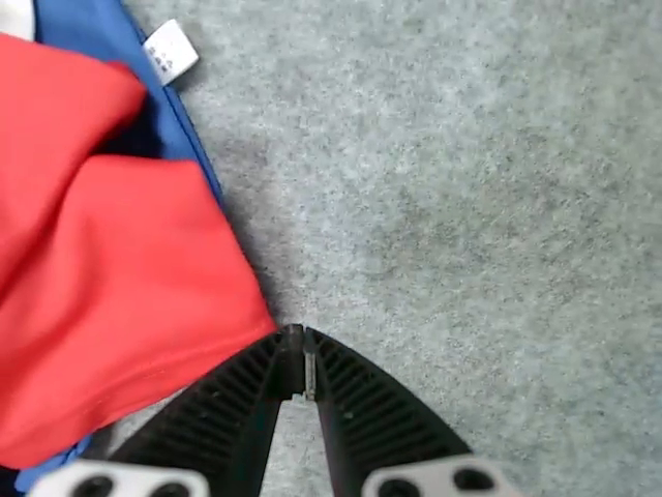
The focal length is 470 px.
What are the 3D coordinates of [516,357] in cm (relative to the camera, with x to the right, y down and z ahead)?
(7.1, 4.1, 17.0)

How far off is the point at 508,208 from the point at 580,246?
0.028m

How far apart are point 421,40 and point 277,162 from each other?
0.195 feet

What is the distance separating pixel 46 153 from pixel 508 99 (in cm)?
13.8

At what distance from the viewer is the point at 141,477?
2.84 inches

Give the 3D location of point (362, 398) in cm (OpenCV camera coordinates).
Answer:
(0.9, 3.2, 9.7)

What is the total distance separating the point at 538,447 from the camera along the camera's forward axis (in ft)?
0.583

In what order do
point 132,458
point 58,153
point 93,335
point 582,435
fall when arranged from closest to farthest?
point 132,458 → point 58,153 → point 93,335 → point 582,435

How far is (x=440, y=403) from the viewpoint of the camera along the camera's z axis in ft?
0.575

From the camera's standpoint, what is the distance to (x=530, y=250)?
161 mm

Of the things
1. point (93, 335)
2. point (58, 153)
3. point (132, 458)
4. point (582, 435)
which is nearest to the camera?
point (132, 458)

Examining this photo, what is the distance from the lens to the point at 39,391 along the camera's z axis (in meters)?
0.150

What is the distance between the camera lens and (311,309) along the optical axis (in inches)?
6.62

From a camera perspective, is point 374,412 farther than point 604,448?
No

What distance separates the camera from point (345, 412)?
94 mm

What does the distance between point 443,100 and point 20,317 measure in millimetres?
145

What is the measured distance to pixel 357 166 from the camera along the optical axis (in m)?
0.157

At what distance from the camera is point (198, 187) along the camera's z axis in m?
0.133

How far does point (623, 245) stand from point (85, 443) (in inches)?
7.80

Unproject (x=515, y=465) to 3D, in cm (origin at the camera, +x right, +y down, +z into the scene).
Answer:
(7.4, 8.4, 17.9)

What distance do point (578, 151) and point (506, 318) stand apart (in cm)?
6.1

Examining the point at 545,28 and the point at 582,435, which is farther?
the point at 582,435

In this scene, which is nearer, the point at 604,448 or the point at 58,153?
the point at 58,153
